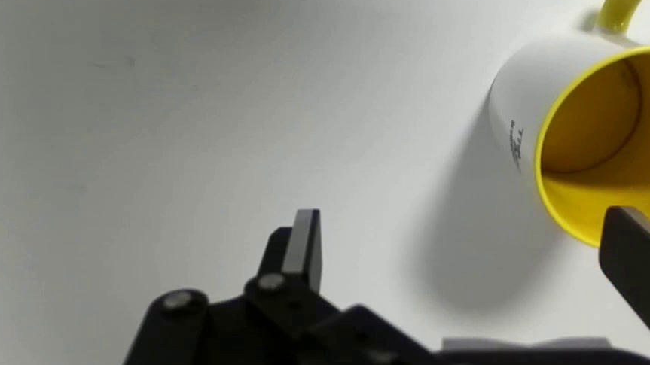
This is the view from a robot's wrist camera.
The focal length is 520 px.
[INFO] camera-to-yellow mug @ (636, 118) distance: 26.3 centimetres
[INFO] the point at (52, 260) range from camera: 34.6 centimetres
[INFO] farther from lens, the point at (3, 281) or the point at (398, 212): the point at (3, 281)
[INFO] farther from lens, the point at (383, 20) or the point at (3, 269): the point at (3, 269)
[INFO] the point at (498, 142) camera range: 27.1 centimetres
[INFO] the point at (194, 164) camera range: 31.0 centimetres
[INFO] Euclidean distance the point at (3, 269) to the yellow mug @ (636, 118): 39.5 centimetres
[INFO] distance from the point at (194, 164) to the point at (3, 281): 16.1 centimetres
